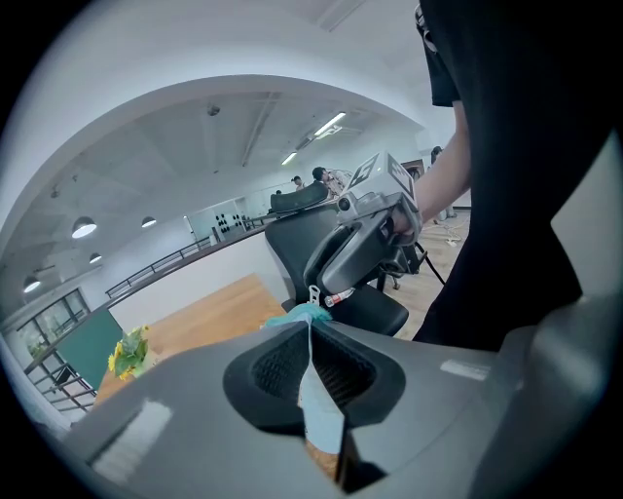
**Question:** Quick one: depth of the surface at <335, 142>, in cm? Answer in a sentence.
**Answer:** The distance between the lens and the surface at <335, 142> is 411 cm.

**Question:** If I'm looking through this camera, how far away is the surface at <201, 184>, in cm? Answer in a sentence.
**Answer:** The camera sees the surface at <201, 184> at a depth of 399 cm.

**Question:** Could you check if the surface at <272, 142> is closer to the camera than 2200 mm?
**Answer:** No.

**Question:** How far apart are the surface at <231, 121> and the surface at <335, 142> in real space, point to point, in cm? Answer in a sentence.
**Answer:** A straight line from the surface at <231, 121> to the surface at <335, 142> would be 313 cm long.

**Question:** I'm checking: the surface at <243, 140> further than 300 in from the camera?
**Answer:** No.

